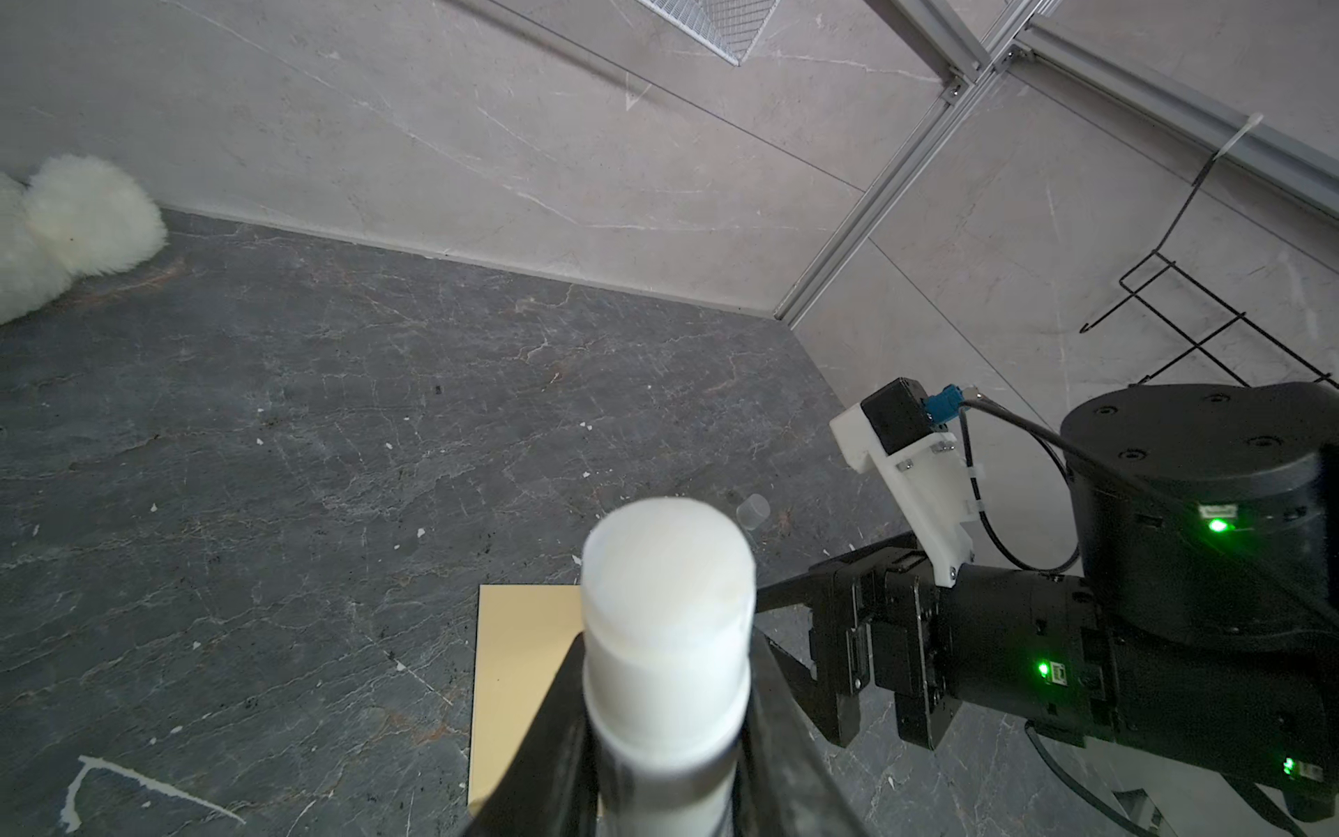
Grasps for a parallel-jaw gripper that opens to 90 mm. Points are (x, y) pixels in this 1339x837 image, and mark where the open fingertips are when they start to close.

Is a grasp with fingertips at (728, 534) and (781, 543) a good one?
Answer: No

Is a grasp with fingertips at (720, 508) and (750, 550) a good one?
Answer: No

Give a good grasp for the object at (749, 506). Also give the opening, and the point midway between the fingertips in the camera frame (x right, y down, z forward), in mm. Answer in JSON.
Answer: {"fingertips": [[734, 496], [764, 535]], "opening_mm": 46, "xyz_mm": [82, 113, 476]}

